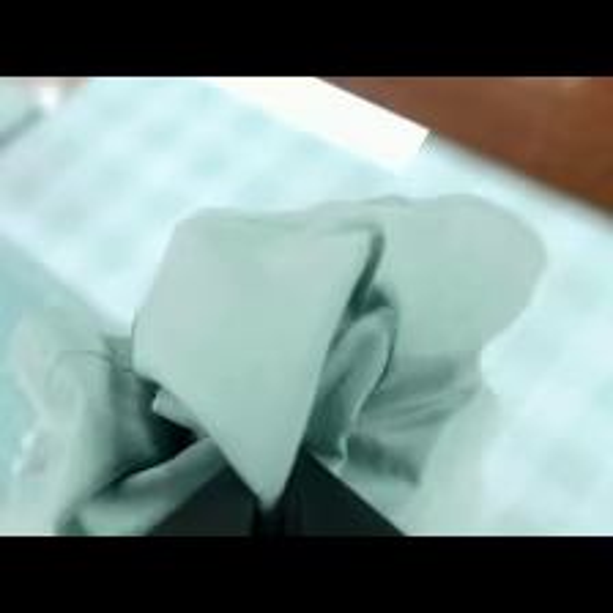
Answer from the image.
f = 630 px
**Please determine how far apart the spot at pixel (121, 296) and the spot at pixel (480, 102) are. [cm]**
The vector from the spot at pixel (121, 296) to the spot at pixel (480, 102) has a length of 41.0cm.

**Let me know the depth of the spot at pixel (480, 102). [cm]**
From where the picture was taken, the spot at pixel (480, 102) is about 63.0cm away.

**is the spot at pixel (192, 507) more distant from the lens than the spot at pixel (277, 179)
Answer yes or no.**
No

